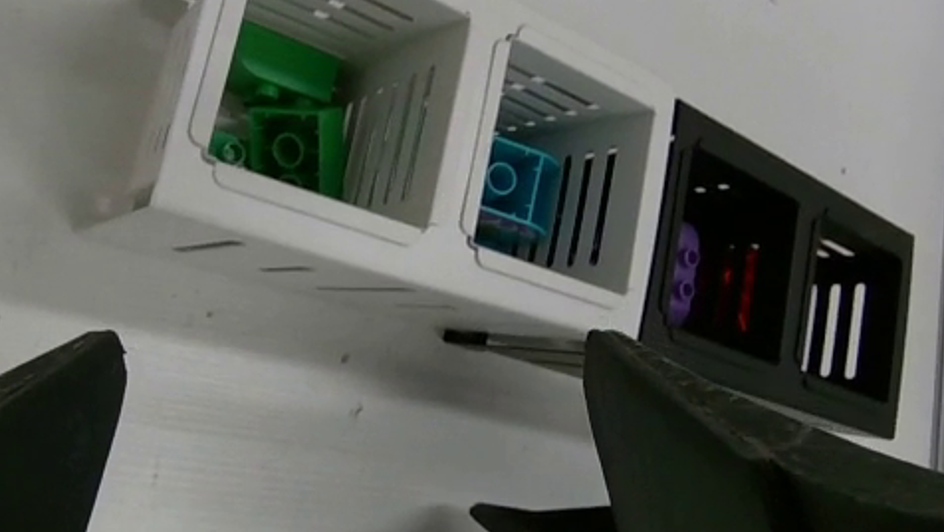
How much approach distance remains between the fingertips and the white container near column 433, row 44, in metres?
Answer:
Around 0.151 m.
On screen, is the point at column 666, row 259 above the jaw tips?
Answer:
Yes.
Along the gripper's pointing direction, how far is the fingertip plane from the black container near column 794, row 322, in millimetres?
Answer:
Around 112 mm.
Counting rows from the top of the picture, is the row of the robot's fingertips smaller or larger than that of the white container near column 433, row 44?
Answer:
Larger.
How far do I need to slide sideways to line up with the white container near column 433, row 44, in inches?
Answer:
1.0 in to the right.
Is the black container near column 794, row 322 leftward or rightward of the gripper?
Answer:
Right.
